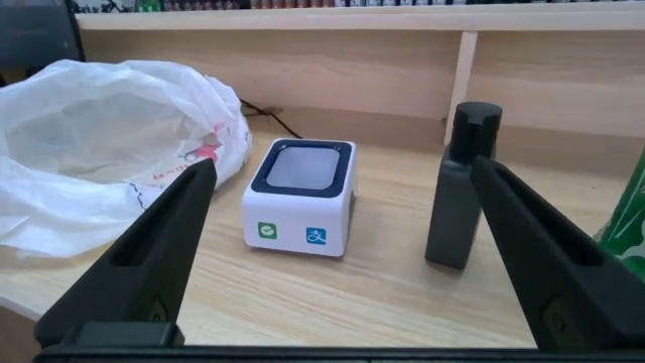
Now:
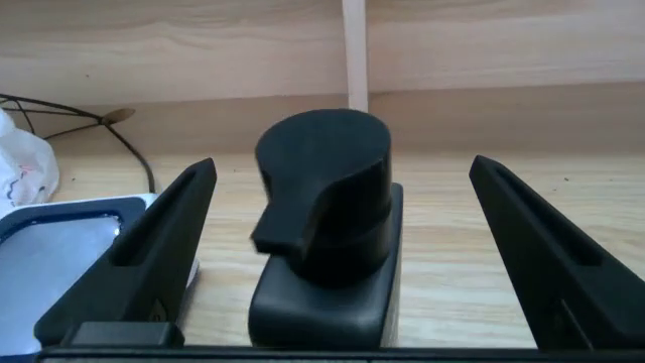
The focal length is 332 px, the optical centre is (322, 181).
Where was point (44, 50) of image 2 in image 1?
[236, 61]
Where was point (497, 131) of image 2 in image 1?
[550, 156]
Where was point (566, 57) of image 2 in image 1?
[612, 115]
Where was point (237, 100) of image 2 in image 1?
[358, 112]
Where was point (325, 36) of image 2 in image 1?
[433, 78]
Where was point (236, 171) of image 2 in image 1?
[365, 153]
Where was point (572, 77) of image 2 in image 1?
[616, 130]
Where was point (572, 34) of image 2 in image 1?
[617, 100]
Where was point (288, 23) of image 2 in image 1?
[409, 66]
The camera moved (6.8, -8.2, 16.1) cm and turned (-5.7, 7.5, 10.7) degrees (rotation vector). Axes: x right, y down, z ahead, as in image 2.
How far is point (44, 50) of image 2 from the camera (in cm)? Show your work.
In image 1: (236, 61)
Lens distortion: small
With the camera's turn undone = (236, 61) rotated by (5.7, -7.5, -10.7) degrees = (157, 40)
Disparity in x = 157 - 44 = 113 px
Pixels from centre = 157 - 322 = -165 px
Depth = (focal length · move right - pixels from centre · move ahead) / disparity = (332 · 6.8 - (-165) · 16.1) / 113 = (2257.6 - (-2656.5)) / 113 = 4914.1 / 113 = 43.5 cm
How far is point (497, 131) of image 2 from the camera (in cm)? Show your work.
In image 1: (550, 156)
Lens distortion: small
With the camera's turn undone = (550, 156) rotated by (5.7, -7.5, -10.7) degrees = (484, 90)
Disparity in y = 90 - 131 = -41 px
Pixels from centre = 90 - 181 = -91 px
Depth = (focal length · move down - pixels from centre · move ahead) / disparity = (332 · (-8.2) - (-91) · 16.1) / (-41) = (-2722.4 - (-1465.1)) / (-41) = -1257.3 / (-41) = 30.7 cm
